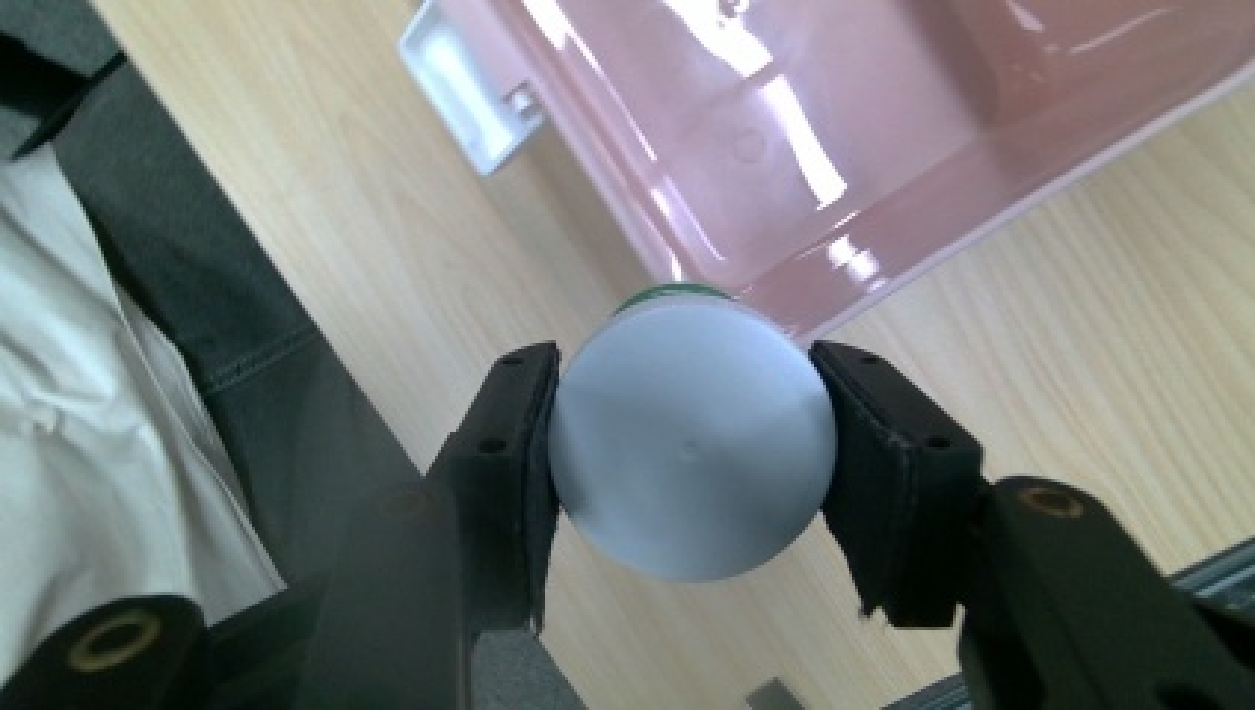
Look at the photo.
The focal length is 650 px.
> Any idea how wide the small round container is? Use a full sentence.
A gripper closing on the small round container needs an opening of about 1.5 inches.
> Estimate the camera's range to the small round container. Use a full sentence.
The estimated depth of the small round container from the camera is 3.4 inches.
